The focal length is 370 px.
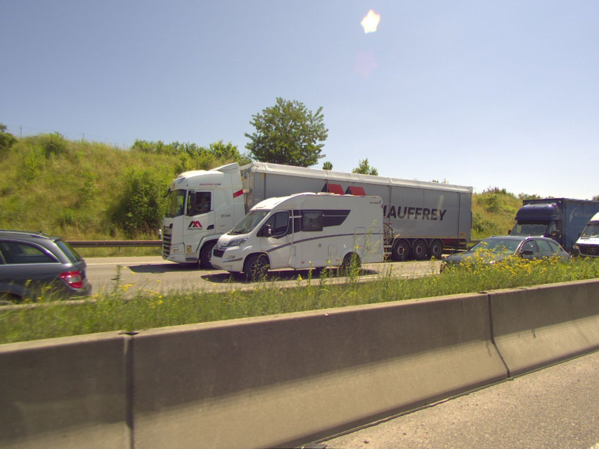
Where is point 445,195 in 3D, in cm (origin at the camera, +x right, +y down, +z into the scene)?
(807, -155, 2029)

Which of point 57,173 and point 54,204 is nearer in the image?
point 54,204

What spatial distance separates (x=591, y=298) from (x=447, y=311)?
9.85ft

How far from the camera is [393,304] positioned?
3237mm

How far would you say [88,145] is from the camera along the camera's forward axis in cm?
3021

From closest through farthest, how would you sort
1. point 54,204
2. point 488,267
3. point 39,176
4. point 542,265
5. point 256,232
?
point 488,267, point 542,265, point 256,232, point 54,204, point 39,176

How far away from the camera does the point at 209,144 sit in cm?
3941

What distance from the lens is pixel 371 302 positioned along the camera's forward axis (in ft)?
10.2

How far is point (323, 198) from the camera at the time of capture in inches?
472

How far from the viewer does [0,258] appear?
6.20 meters

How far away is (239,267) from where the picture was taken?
425 inches

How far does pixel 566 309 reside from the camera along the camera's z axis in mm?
4714

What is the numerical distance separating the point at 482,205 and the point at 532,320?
165 ft

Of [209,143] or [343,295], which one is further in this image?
[209,143]

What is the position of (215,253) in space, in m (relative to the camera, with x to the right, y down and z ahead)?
(-2.65, 0.88, 11.65)

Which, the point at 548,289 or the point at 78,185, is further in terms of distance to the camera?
the point at 78,185

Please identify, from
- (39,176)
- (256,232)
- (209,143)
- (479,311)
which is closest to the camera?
(479,311)

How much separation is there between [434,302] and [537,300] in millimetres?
1847

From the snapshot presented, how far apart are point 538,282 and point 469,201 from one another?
1835cm

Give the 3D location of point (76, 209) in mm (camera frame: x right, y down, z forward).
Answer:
(-13094, -857, 21781)

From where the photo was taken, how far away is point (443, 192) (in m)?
20.1

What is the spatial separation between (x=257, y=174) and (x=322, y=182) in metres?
3.10

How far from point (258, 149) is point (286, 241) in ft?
81.2
